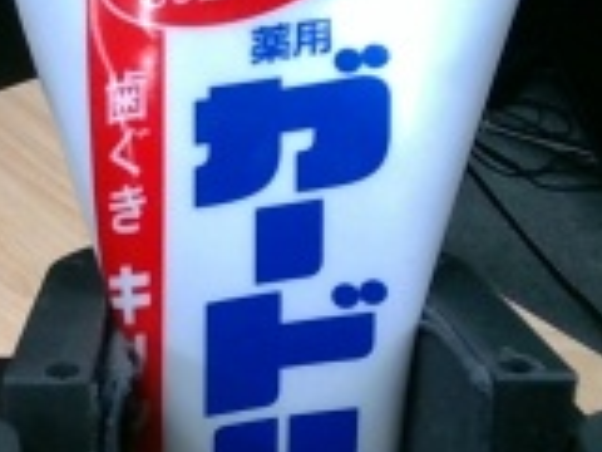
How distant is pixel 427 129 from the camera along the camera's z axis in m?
0.078

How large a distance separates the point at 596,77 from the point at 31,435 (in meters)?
1.908

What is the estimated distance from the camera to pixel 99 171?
75 mm

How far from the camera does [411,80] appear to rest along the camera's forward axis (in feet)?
0.250

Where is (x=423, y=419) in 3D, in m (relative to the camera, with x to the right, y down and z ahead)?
(0.012, 0.020, 0.088)

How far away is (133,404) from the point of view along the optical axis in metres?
0.082

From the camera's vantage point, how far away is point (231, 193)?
0.076 meters

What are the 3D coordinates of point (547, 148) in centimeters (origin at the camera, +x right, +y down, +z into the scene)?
(52.8, -16.7, 188.2)

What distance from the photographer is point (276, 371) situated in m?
0.083

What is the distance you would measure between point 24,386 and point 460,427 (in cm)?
4.1

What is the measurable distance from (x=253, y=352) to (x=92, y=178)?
0.023 m

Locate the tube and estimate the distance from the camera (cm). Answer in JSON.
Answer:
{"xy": [276, 250], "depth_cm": 7.9}

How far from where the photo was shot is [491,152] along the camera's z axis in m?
1.848

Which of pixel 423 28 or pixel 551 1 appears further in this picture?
pixel 551 1

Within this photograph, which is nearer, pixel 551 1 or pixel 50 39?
pixel 50 39

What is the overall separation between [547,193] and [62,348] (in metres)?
1.747

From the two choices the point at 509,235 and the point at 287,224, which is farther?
the point at 509,235

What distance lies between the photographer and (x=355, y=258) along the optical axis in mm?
80
